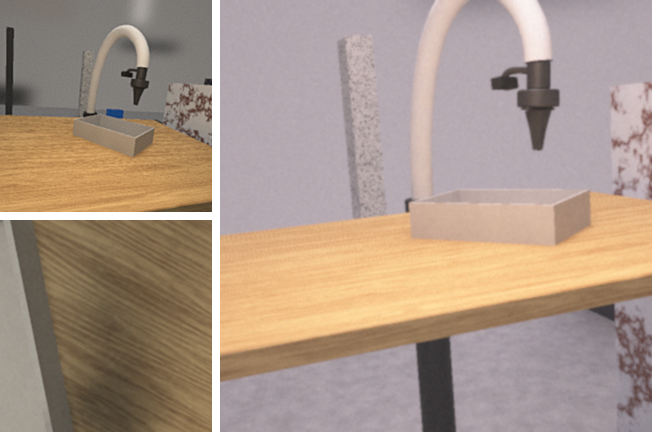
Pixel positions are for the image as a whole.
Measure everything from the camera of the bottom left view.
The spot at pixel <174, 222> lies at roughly 250 mm from the camera.
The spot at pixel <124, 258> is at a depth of 253 mm.
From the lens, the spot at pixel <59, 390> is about 240 mm away.
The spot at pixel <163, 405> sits 262 mm from the camera.
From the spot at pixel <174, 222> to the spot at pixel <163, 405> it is 160 mm.
